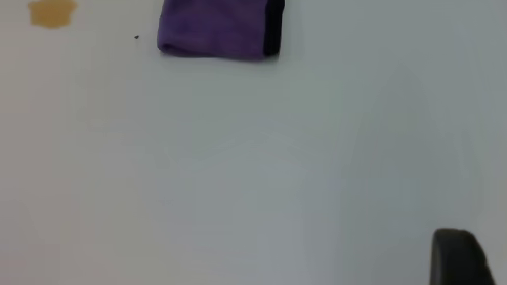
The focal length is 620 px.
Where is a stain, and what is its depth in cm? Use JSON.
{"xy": [50, 11], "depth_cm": 59.7}
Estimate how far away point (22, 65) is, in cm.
56.6
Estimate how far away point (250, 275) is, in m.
0.47
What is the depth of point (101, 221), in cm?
49.3
